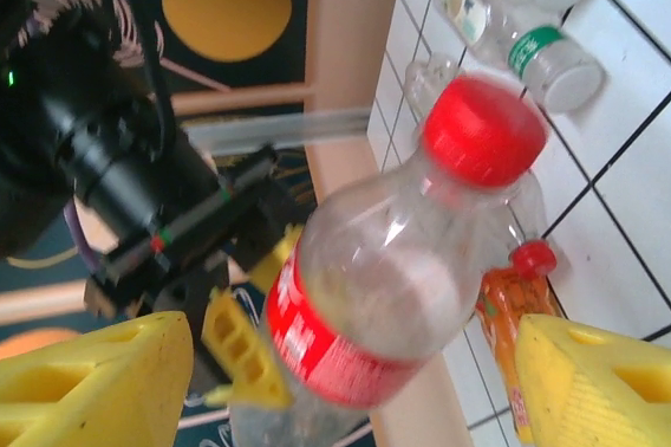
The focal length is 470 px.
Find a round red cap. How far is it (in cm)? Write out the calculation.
Position in the image: (533, 259)
Opposite edges: (515, 269), (552, 250)
Size in pixels = √((552 − 515)² + (269 − 250)²) = 42 px
Actual size ≈ 3.0 cm
Depth = focal length × actual size ÷ size in pixels = 470 × 3.0 ÷ 42 = 33.6 cm
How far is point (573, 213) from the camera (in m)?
0.349
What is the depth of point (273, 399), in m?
0.202
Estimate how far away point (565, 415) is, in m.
0.075
